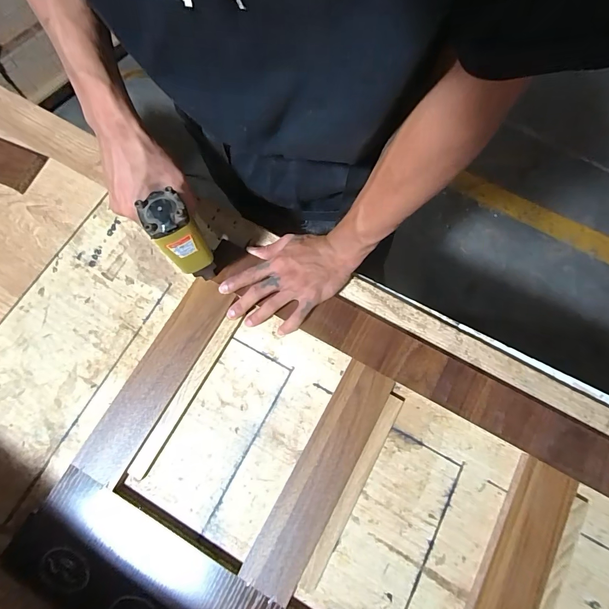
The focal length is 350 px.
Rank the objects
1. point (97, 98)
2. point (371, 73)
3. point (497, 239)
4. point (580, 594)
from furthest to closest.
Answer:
1. point (497, 239)
2. point (580, 594)
3. point (97, 98)
4. point (371, 73)

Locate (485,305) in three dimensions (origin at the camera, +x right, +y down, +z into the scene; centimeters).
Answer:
(72.2, 0.3, 137.9)

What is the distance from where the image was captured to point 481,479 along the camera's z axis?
0.41 metres

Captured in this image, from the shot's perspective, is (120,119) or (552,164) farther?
(552,164)

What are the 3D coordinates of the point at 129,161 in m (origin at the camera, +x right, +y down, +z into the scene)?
(-0.171, -0.140, 0.346)

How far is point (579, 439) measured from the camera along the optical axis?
0.41 meters

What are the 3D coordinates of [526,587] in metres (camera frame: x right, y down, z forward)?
(0.239, 0.306, 0.371)

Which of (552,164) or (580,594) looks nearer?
(580,594)

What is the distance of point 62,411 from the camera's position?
44.1cm

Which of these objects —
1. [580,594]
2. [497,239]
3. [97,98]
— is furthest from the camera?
[497,239]

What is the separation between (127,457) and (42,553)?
0.411 feet

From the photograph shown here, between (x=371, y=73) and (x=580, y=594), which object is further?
(x=580, y=594)

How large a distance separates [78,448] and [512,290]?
1.46 meters

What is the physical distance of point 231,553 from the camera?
0.40 m

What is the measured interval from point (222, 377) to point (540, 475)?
39.8cm

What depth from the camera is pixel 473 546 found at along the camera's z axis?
39.4cm

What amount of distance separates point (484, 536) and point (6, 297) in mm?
681

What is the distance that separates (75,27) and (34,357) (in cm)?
38.0

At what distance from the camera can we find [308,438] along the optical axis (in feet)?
1.41

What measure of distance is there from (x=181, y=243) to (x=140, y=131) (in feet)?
0.37

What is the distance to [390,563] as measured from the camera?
0.39m

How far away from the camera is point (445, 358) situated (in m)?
0.44

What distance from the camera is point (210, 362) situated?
451 mm
